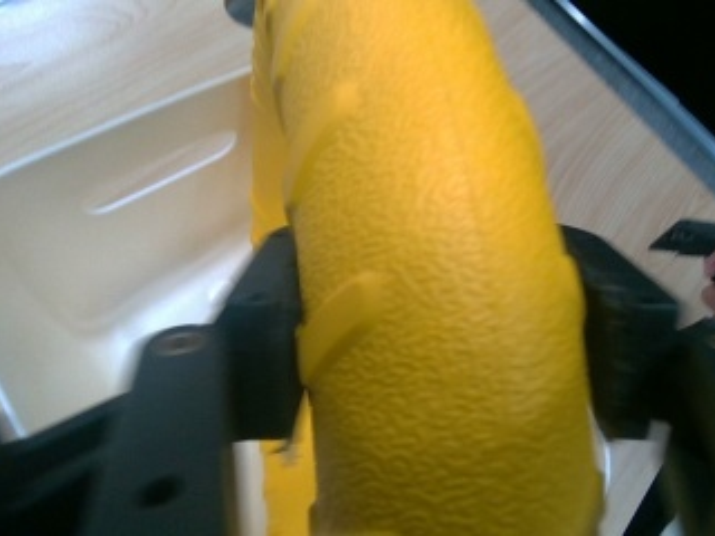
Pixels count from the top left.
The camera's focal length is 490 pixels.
I want to know how far point (559, 97) is from the camera. Give it in metres.
0.463
Along the viewing direction, how far away is point (378, 224), in metres?
0.075
How much deeper does point (217, 219) sit in the image than point (539, 429), in metres?
0.261
Depth of point (492, 492) from the viewer, in metres?
0.064
Depth estimate for point (287, 311), please. Give it in metres.
0.081
